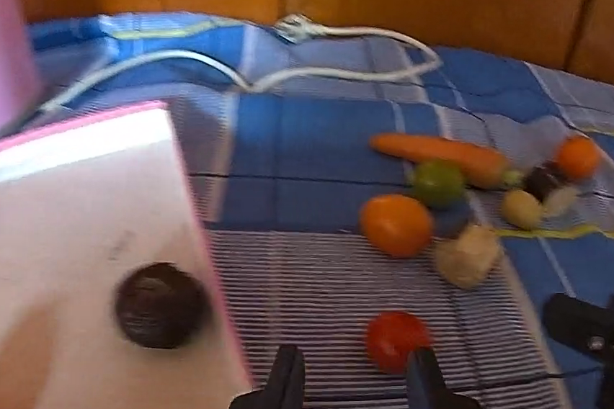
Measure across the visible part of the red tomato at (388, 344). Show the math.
True span ≈ 2.8 cm
Opposite edges: (372, 360), (417, 317)
Span in the image = √((417 − 372)² + (360 − 317)²) = 62 px
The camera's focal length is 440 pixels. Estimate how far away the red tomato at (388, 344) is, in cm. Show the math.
Depth = focal length × true span ÷ span in the image = 440 × 2.8 ÷ 62 = 19.9 cm
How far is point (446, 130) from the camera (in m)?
0.353
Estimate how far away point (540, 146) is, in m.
0.367
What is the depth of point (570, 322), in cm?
15.5
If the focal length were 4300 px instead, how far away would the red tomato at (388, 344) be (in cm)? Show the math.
Depth = focal length × true span ÷ span in the image = 4300 × 2.8 ÷ 62 = 194.2 cm
